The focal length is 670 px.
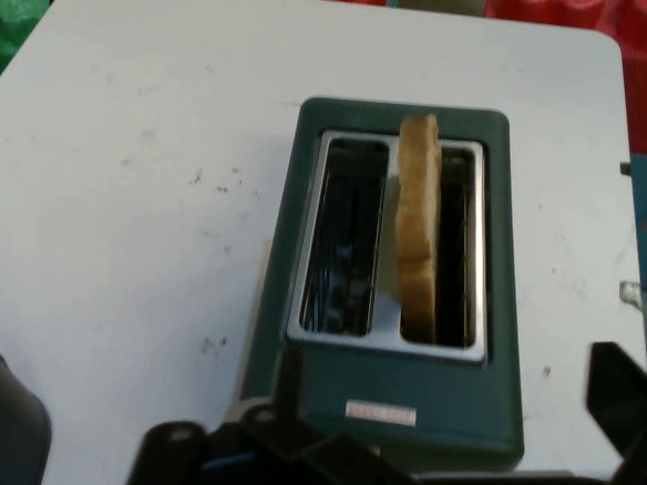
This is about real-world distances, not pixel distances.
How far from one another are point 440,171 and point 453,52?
1.115 ft

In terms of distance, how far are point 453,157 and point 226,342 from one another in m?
0.212

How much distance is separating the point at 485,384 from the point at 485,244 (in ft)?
0.270

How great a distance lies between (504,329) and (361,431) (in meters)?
0.084

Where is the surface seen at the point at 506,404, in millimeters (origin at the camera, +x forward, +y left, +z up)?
(289, -79, -70)

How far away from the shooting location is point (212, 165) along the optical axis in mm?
591

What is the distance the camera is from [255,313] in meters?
0.500

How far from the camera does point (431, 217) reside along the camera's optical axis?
1.039 feet

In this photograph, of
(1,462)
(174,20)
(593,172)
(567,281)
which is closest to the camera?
(1,462)

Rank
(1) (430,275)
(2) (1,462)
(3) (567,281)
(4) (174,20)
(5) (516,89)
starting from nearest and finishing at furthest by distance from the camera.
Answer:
(1) (430,275) < (2) (1,462) < (3) (567,281) < (5) (516,89) < (4) (174,20)

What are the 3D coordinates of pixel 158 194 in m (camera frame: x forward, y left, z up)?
(0.571, 0.140, 0.041)

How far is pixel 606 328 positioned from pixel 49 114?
0.516 metres

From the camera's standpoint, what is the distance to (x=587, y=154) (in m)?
0.595

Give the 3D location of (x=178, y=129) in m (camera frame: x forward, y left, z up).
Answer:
(0.619, 0.133, 0.105)

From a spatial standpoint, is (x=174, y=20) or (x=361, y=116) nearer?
(x=361, y=116)

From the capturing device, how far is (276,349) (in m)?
0.304

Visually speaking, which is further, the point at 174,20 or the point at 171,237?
the point at 174,20

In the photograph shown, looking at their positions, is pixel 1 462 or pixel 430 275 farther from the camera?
pixel 1 462

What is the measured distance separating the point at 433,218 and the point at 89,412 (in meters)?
0.276

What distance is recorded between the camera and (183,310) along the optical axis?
1.646 feet

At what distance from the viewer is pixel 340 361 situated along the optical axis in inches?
11.79

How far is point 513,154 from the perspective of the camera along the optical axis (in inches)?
23.49

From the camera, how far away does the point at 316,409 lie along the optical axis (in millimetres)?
287
